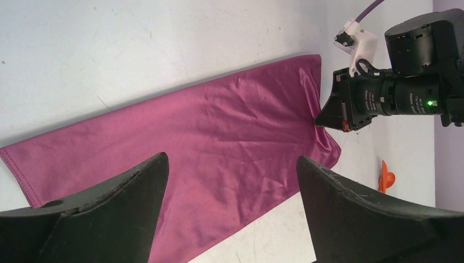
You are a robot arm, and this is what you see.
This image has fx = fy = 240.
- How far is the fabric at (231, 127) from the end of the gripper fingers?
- 23.1 cm
